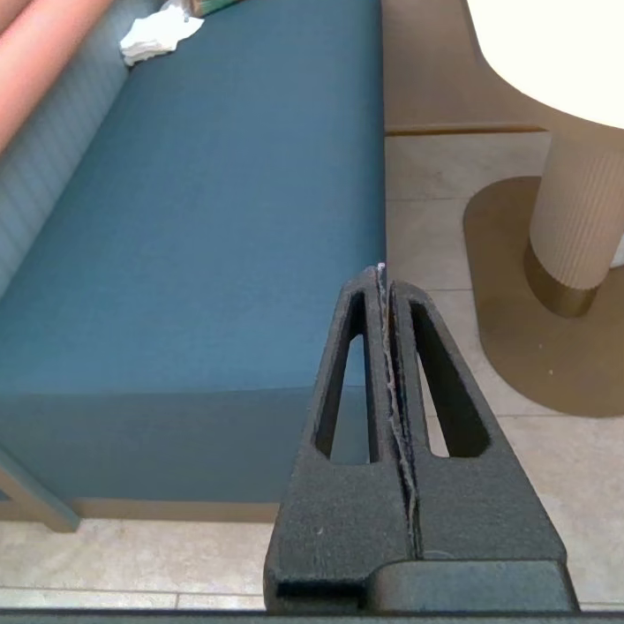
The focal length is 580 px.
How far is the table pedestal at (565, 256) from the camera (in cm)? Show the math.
Physical size ≈ 48.4 cm
Edge pixels: (550, 151), (589, 415)
Apparent size = √((589 − 550)² + (415 − 151)²) = 267 px
Depth = focal length × physical size / apparent size = 580 × 48.4 / 267 = 105.1 cm
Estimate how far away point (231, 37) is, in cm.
116.4
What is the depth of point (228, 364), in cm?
63.9
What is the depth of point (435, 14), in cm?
139.0
